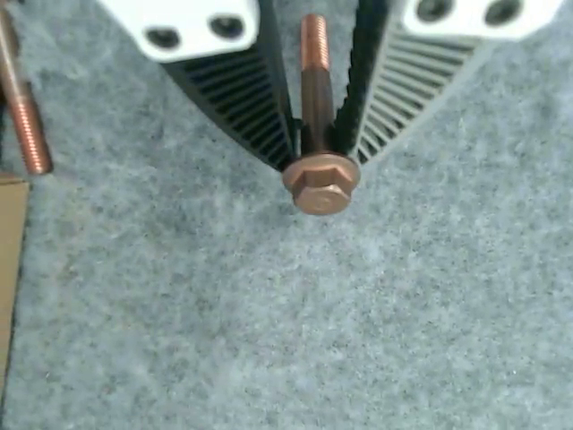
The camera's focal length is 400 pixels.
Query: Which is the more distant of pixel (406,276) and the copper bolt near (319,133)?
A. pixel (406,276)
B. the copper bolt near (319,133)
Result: A.
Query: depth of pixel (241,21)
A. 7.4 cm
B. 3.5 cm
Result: A.
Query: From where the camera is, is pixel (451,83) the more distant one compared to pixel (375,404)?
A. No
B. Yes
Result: A.
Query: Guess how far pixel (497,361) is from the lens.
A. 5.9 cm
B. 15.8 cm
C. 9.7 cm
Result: B.
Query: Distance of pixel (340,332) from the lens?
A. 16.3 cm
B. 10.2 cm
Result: A.
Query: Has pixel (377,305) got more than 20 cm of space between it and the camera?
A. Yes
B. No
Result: B.
